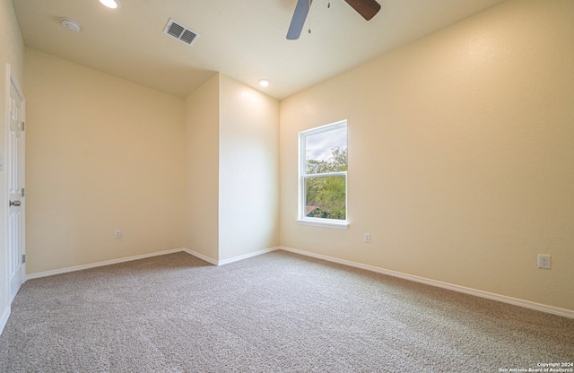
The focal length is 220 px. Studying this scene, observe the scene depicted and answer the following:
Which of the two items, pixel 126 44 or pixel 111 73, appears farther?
pixel 111 73

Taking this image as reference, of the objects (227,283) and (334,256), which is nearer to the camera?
(227,283)

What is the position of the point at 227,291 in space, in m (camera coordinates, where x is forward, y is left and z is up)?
(2.36, 0.63, -1.11)

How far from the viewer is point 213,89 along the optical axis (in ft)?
11.1

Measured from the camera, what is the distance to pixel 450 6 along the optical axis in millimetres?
2154

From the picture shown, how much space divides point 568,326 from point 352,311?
1.57 metres

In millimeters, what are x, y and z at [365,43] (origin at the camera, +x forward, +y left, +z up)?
(2664, -930, 1695)

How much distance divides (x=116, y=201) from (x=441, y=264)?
4.37m

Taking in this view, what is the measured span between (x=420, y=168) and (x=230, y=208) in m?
2.58

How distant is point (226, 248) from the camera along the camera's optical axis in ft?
10.8

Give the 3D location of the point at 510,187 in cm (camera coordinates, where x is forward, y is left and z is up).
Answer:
(207, -206, -1)

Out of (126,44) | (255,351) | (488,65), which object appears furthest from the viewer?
(126,44)

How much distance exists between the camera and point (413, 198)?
2.65m

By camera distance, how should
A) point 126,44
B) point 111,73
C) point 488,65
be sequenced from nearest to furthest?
1. point 488,65
2. point 126,44
3. point 111,73

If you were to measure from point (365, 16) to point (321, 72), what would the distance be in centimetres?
133

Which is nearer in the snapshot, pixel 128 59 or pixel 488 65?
pixel 488 65

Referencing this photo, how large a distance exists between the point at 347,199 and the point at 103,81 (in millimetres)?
3925

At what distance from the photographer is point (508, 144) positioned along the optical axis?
6.86 feet

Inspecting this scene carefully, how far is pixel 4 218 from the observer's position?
71.0 inches

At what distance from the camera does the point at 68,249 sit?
2936mm

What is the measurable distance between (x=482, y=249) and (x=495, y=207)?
1.40 feet

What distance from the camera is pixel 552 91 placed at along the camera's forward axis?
191cm

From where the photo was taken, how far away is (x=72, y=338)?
1.58 meters
